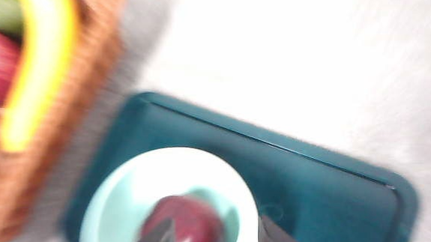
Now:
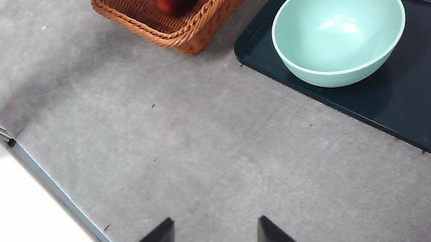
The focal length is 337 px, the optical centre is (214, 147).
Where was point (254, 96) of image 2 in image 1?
out of view
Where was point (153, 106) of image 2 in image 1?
out of view
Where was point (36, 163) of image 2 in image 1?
out of view
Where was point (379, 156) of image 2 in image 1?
out of view
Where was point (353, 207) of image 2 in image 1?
out of view
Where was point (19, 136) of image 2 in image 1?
out of view
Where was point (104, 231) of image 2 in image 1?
out of view
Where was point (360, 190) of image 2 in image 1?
out of view
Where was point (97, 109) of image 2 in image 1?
out of view
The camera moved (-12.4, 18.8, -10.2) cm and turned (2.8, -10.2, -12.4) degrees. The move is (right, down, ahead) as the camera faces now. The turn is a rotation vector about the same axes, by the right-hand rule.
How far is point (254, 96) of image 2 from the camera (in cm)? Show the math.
Match in image 1: out of view, so can't triangulate
Estimated depth: about 39.0 cm
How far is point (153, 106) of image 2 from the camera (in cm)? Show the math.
Match in image 1: out of view, so can't triangulate
Estimated depth: about 43.1 cm
